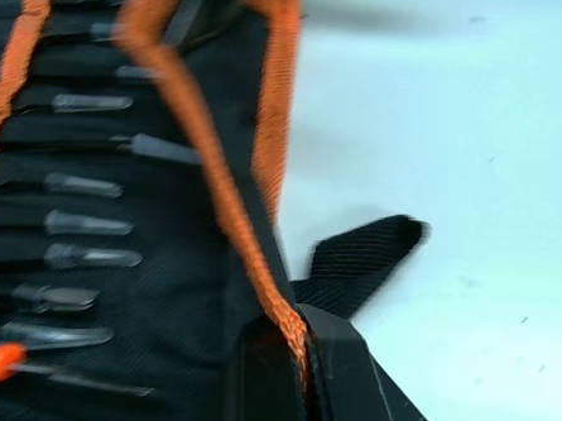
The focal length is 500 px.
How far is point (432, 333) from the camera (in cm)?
12.1
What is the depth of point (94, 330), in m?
0.13
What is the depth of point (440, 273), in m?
0.13
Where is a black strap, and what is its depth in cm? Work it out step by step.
Position in the image: (363, 254)
Edges: (333, 237), (383, 283)
Size in the image = sqrt((383 - 333)**2 + (283 - 237)**2) = 68 px
Real size ~ 1.8 cm
Depth = focal length * real size / size in the image = 500 * 1.8 / 68 = 13.2 cm
